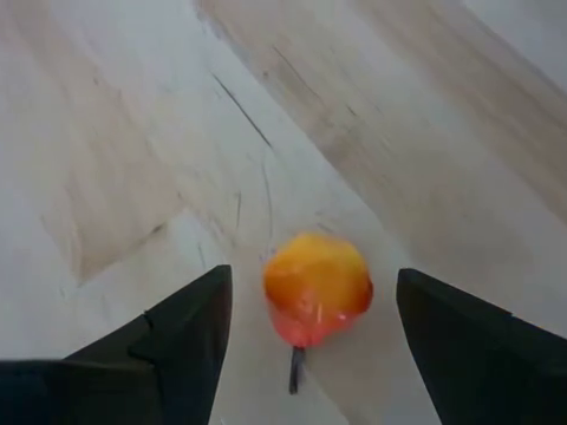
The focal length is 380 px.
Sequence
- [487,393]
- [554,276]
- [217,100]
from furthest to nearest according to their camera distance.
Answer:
[217,100] > [554,276] > [487,393]

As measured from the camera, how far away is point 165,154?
132 millimetres

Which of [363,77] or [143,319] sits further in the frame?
[363,77]

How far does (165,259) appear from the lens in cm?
12.4

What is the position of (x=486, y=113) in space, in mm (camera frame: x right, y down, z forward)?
(68, -33, 128)

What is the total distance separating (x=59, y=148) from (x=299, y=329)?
0.349 feet

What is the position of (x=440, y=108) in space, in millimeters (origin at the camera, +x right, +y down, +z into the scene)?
(53, -35, 129)

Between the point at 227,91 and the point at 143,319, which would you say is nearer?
the point at 143,319

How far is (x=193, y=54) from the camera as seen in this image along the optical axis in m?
0.140

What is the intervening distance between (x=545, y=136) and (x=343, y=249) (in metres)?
0.081

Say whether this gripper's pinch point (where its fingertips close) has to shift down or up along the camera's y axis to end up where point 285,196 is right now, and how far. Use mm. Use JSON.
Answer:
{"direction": "up", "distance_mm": 25}

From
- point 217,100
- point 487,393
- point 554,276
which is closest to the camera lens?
point 487,393

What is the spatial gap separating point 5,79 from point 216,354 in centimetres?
13.4

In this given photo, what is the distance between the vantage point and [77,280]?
4.90 inches

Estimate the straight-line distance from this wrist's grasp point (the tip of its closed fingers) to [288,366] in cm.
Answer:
2.8

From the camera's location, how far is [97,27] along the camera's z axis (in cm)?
14.6

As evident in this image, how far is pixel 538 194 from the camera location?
0.121 m

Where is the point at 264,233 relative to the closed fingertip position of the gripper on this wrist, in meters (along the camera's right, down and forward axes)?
(-0.016, -0.013, 0.015)

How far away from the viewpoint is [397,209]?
0.123m

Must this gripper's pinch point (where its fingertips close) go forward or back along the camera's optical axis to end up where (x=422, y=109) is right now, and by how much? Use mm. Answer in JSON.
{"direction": "forward", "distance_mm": 20}

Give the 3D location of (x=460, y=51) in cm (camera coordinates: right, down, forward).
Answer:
(6.2, -5.6, 13.4)

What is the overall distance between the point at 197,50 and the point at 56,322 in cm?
10.6

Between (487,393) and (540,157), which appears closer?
(487,393)

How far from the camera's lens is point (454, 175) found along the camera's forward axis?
12.4 centimetres

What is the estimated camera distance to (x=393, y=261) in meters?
0.119

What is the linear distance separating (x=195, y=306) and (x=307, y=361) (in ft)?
0.165

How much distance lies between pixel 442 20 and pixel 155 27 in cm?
10.6
